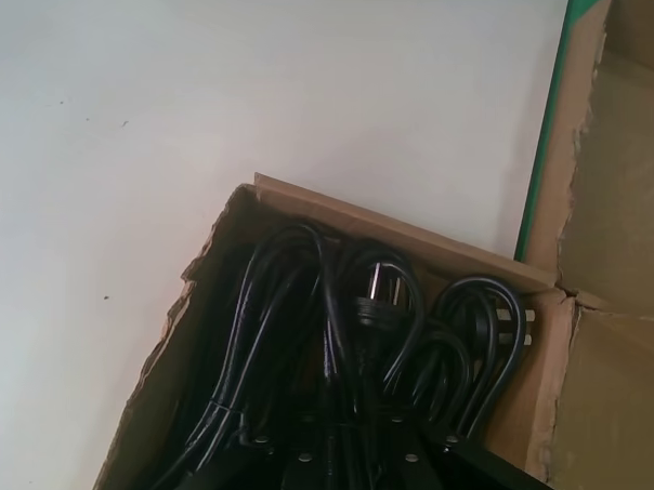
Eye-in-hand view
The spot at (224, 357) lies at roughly 0.233 m from the camera.
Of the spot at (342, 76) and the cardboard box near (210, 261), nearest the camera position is the cardboard box near (210, 261).
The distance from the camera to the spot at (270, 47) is 0.293 m.
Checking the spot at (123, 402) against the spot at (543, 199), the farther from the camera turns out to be the spot at (543, 199).
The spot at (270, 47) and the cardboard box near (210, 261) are 0.164 m apart.
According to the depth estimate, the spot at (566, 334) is 0.235 m from the camera.
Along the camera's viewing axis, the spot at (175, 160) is 0.264 m out.
